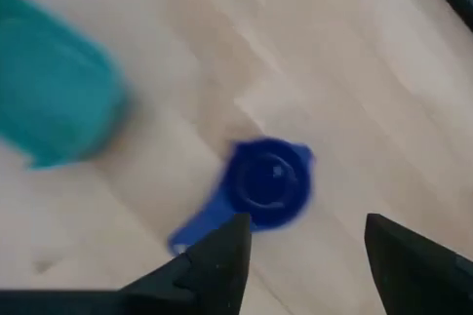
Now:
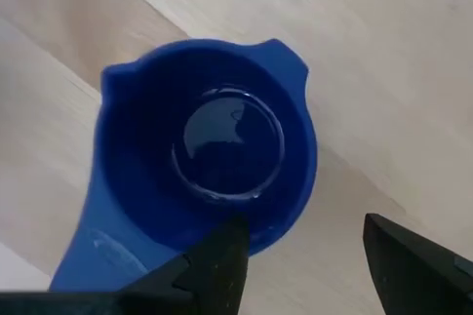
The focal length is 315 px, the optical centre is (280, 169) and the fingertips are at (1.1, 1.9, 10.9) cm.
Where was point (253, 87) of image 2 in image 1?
[284, 156]
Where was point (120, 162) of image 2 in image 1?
[228, 183]
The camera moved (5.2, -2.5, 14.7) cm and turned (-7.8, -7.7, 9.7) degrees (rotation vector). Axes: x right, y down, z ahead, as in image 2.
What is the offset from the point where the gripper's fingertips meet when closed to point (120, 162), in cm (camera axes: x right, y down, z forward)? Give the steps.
In image 1: (228, 183)
Lens distortion: small
Corrected for the turn = (228, 183) rotated by (7.8, 7.7, -9.7) degrees = (270, 145)
Disparity in x = 270 - 120 = 150 px
Pixels from centre = 270 - 280 = -10 px
Depth = (focal length * move right - pixels from centre * move ahead) / disparity = (315 * 5.2 - (-10) * 14.7) / 150 = (1638 - (-147)) / 150 = 1785 / 150 = 11.9 cm
Right of the camera = (x - centre x) * depth / focal length = (120 - 280) * 11.9 / 315 = -6.0 cm
Down from the camera = (y - centre y) * depth / focal length = (162 - 169) * 11.9 / 315 = -0.3 cm
From the fingertips = (right, down, depth) - fingertips = (-6.0, -0.3, 11.9) - (1.1, 1.9, 10.9) = (-7.1, -2.2, 1.0) cm
Between the fingers? no
